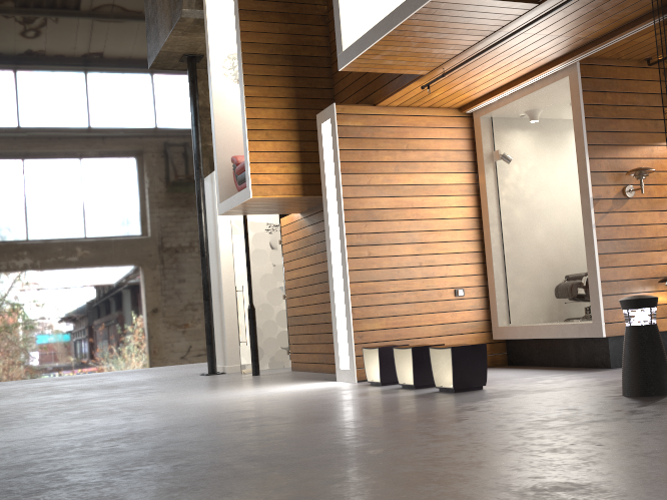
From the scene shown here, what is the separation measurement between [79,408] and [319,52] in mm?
5122

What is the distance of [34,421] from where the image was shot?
322 inches

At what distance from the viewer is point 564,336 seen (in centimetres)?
894

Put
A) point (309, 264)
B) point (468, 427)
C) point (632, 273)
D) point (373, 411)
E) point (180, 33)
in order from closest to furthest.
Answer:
point (468, 427) → point (373, 411) → point (632, 273) → point (309, 264) → point (180, 33)

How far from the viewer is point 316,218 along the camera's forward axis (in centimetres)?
1188

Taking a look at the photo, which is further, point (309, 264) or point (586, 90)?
point (309, 264)

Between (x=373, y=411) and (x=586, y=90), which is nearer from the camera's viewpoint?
(x=373, y=411)

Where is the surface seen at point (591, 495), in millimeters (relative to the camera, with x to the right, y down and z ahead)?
(911, 867, 3083)

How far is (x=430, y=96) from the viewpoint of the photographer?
9.77 meters

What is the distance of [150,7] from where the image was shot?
47.6ft

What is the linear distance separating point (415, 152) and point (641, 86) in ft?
8.52

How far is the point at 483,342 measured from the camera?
10.2 metres

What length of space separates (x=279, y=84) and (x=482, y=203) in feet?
9.42

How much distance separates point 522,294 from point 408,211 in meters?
1.67

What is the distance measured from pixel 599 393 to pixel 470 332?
3763mm

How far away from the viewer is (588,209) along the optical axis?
8497 millimetres

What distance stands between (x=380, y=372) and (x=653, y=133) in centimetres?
367

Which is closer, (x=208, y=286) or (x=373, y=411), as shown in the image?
(x=373, y=411)

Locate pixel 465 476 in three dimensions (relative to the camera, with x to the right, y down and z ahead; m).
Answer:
(0.55, 0.94, 3.66)

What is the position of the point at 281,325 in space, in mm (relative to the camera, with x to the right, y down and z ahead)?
(-816, 1199, 14199)

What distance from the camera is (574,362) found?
9.11 m

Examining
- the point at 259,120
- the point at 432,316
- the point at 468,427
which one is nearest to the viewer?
the point at 468,427

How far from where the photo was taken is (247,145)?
1068cm
